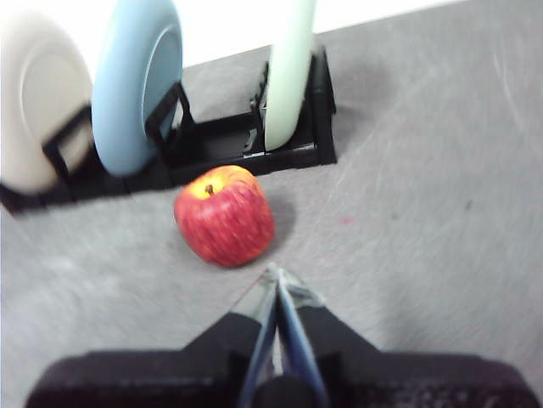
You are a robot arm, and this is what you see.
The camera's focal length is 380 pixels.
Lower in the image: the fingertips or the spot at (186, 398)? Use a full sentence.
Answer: In the image, the spot at (186, 398) appears lower than the fingertips.
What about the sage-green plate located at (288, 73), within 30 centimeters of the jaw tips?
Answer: Yep
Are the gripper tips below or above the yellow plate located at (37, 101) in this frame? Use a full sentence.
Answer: The gripper tips appear below the yellow plate located at (37, 101) in the frame.
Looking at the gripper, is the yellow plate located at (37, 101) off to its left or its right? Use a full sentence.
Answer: For alignment with the yellow plate located at (37, 101), the direction of travel is left.
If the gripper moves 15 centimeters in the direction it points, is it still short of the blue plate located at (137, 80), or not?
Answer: Yep
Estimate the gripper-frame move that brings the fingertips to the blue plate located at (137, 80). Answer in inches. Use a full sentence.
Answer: Move the gripper 5 inches to the left, 2 inches up and 9 inches forward.
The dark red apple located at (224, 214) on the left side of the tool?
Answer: Yep
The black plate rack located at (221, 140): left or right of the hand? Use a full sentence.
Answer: With respect to the fingers, the black plate rack located at (221, 140) is located on the left.
